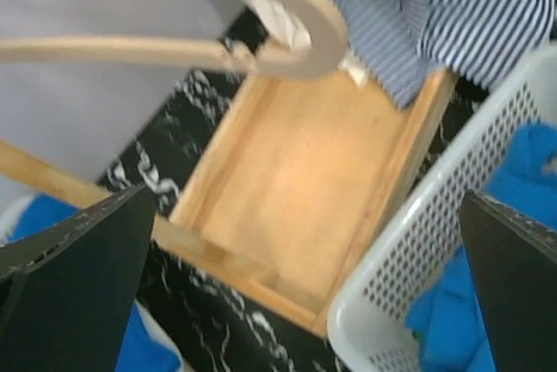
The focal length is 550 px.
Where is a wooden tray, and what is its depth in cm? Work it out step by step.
Location: (307, 166)
Opposite edges: (239, 290), (355, 86)
Size in the image = √((355 - 239)² + (290 - 86)²) = 235 px
Physical size ≈ 27.9 cm
Depth = focal length · physical size / size in the image = 550 · 27.9 / 235 = 65.3 cm
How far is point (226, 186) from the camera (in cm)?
68.7
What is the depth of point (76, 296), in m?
0.102
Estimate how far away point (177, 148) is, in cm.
75.4
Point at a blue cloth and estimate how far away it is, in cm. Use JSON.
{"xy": [146, 364], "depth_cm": 49.6}
